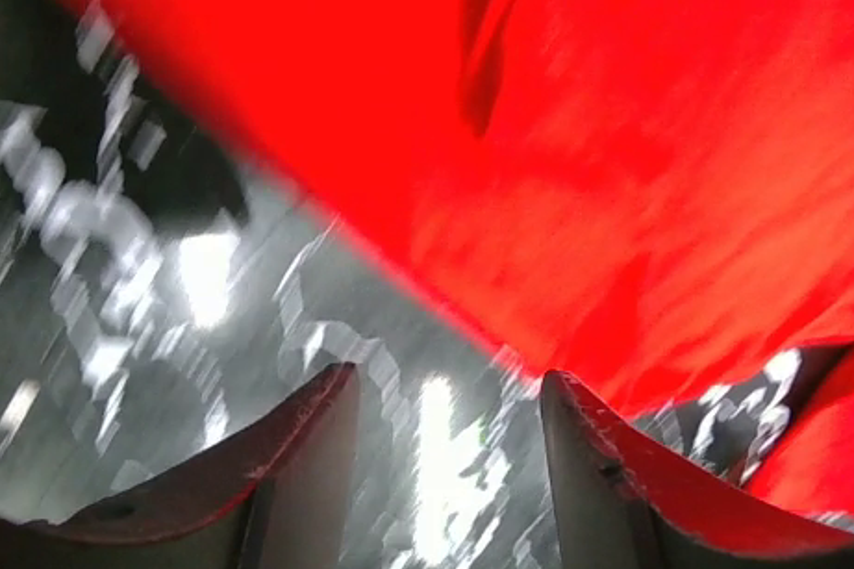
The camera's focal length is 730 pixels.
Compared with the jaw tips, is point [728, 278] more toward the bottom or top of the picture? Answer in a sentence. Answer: Point [728, 278] is nearer the top of the picture than the jaw tips.
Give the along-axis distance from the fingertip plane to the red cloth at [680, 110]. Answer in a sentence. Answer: The red cloth at [680, 110] lies ahead of the gripper tips, along the gripper axis, by 4.1 inches.
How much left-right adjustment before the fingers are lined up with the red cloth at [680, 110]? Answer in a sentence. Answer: The lateral shift required before the jaws line up with the red cloth at [680, 110] is 2.7 inches to the right.
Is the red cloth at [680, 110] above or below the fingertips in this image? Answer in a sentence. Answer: In the image, the red cloth at [680, 110] is above the fingertips.
